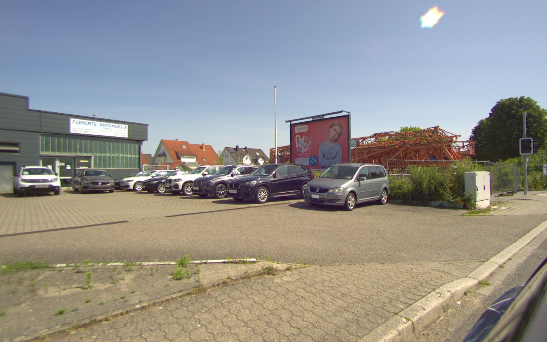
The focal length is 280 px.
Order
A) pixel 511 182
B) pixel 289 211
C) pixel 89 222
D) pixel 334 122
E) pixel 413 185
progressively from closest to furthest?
pixel 89 222
pixel 289 211
pixel 413 185
pixel 334 122
pixel 511 182

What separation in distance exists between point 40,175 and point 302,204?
46.9 feet

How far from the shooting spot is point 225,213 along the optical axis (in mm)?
8552

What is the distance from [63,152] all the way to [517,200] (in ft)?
90.4

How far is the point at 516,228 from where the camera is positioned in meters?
7.12

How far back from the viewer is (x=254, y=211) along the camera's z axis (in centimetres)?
874

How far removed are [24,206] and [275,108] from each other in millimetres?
12374

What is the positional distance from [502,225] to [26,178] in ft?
66.2

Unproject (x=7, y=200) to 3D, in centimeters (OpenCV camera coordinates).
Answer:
(-1180, 141, 1272)

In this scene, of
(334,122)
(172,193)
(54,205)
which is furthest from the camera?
(172,193)

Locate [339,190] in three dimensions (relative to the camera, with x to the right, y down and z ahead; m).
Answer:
(2.38, 0.75, 9.67)

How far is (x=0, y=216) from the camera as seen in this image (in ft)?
26.9

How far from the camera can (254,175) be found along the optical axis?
11.6m

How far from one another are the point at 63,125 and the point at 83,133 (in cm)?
134

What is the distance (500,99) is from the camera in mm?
54330

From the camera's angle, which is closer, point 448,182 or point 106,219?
point 106,219

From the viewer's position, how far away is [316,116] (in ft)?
50.6

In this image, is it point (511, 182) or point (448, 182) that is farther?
point (511, 182)

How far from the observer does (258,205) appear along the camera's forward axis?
33.9ft

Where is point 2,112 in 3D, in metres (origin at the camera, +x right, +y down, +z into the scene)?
(-16.94, -3.38, 17.89)

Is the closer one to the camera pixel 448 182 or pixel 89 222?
pixel 89 222

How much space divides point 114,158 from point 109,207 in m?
15.0

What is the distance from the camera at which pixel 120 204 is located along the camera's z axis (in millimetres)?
10968
